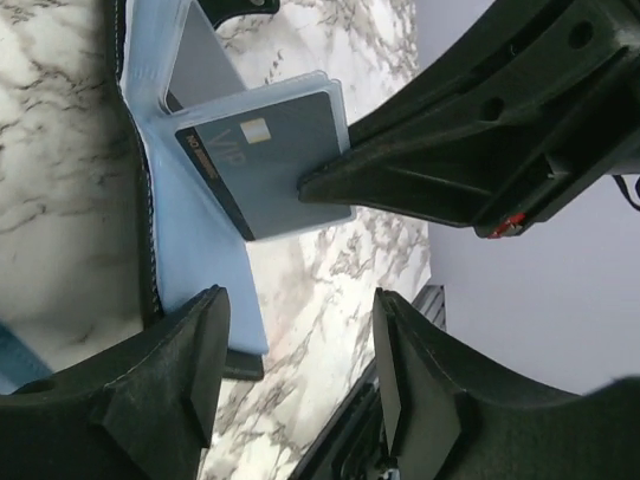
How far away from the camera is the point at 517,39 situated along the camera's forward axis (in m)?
0.157

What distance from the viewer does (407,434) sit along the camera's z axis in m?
0.101

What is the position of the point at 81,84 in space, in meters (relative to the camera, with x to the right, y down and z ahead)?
(-0.088, -0.057, 0.170)

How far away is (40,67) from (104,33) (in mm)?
32

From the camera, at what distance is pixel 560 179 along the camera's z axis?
0.173 meters

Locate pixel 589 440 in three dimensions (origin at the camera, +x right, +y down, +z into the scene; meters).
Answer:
(0.023, 0.017, 0.039)

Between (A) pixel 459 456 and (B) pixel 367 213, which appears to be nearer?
(A) pixel 459 456

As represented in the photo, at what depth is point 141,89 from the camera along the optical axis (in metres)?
0.156

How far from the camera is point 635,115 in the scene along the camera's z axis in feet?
0.497

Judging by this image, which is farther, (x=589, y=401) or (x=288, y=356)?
(x=288, y=356)

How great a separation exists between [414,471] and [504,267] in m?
0.621

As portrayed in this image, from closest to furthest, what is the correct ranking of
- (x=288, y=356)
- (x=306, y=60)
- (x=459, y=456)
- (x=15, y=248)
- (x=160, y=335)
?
1. (x=459, y=456)
2. (x=160, y=335)
3. (x=15, y=248)
4. (x=288, y=356)
5. (x=306, y=60)

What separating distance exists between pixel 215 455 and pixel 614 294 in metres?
0.580

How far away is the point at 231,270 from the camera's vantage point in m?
0.195

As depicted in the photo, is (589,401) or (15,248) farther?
(15,248)

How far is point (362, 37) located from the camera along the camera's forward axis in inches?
16.97

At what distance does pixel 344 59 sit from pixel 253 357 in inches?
11.24

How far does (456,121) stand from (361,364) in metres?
0.312

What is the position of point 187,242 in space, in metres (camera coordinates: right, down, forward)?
(-0.045, 0.001, 0.158)

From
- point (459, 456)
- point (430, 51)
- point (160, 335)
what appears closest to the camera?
point (459, 456)

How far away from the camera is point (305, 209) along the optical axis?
0.694ft

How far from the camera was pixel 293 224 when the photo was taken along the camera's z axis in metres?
0.220

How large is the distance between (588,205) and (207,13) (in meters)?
0.560
